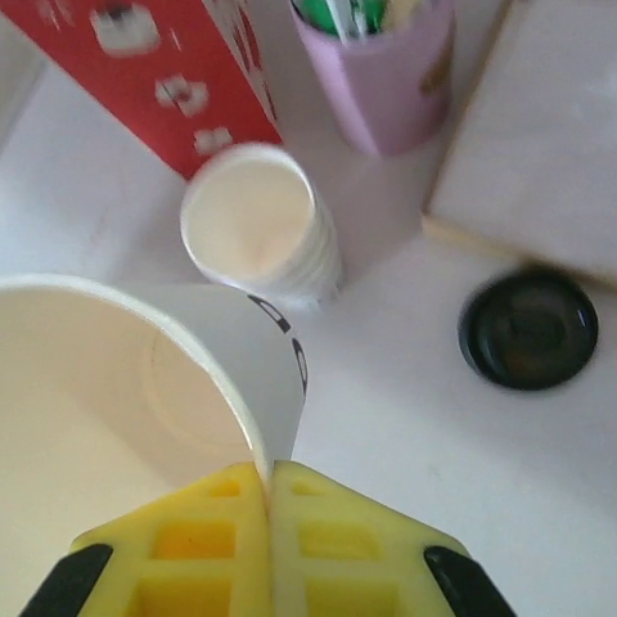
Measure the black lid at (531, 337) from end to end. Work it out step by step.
Actual size ≈ 8.1 cm
Endpoints: (502, 279), (555, 384)
Apparent size = √((555 - 502)² + (384 - 279)²) = 118 px
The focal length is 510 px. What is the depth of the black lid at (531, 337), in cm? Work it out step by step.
Distance from the camera = focal length · actual size / apparent size = 510 · 8.1 / 118 = 35.0 cm
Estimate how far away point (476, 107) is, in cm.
40.0
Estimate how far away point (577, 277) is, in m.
0.358
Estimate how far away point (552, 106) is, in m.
0.382
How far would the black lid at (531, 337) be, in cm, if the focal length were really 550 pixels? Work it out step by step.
Distance from the camera = focal length · actual size / apparent size = 550 · 8.1 / 118 = 37.8 cm
